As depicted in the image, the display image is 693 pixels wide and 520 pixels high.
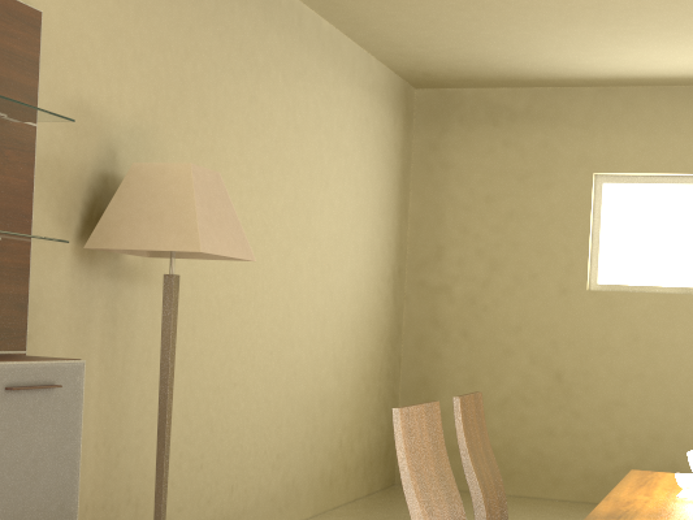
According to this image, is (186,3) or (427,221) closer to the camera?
(186,3)

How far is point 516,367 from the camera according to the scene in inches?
330

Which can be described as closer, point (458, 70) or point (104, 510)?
point (104, 510)

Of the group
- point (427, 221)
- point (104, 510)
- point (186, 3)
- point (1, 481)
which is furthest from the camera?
point (427, 221)

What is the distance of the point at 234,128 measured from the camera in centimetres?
584

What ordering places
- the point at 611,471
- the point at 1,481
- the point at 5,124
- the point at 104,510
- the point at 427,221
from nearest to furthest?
the point at 1,481 → the point at 5,124 → the point at 104,510 → the point at 611,471 → the point at 427,221

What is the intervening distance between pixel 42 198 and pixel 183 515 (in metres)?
1.84

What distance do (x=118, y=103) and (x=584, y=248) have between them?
4.39 metres

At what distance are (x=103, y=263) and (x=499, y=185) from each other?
4379 millimetres

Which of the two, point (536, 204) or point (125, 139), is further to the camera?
point (536, 204)

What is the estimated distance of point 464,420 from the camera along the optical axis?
3190mm

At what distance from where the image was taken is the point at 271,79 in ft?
20.5

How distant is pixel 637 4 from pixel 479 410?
3560mm

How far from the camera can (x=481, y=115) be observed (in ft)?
28.2

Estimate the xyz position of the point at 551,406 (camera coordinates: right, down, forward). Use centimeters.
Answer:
(149, 106, 826)

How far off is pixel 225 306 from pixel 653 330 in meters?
3.60

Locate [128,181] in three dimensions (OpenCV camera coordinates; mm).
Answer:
(-841, -300, 4526)

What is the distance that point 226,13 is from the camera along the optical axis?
5.73m

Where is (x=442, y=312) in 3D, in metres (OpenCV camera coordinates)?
(0.72, 0.39, 8.59)

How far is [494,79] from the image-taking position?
8312 millimetres

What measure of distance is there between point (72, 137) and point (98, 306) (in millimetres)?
682

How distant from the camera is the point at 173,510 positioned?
5316 mm

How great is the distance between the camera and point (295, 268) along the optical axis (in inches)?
261
